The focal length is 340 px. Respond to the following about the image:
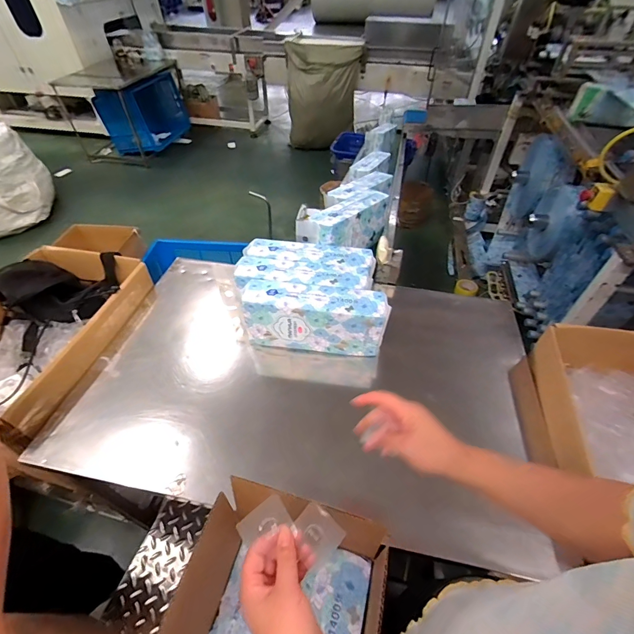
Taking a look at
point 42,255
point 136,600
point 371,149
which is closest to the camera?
point 136,600

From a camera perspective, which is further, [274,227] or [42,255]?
[274,227]

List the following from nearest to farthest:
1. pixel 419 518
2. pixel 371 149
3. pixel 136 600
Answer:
pixel 419 518
pixel 136 600
pixel 371 149

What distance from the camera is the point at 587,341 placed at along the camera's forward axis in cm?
89.1

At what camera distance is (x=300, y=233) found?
1.01 m

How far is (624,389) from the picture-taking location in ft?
3.03

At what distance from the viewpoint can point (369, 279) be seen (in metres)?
0.89

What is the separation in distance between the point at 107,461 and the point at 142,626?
40.6 centimetres

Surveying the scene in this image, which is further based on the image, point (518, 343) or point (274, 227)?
point (274, 227)

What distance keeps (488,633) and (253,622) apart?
21.7 centimetres

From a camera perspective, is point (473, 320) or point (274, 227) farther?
point (274, 227)

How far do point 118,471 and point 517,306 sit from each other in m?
2.12

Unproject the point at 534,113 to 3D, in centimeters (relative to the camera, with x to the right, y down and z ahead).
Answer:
(130.7, -122.7, 207.0)

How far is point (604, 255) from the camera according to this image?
1.40m

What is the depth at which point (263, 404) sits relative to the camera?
88.8 centimetres

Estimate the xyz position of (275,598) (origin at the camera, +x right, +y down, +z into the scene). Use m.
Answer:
(-0.042, 0.284, 0.346)

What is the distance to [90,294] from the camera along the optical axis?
39.41 inches

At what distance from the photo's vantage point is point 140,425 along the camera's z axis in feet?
2.83

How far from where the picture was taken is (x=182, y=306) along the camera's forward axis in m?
1.04

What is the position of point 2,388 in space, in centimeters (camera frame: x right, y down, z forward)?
(-74.3, 16.8, 80.5)

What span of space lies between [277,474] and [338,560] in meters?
0.20

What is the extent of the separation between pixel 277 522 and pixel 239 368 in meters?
0.65

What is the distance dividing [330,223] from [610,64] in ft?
5.83
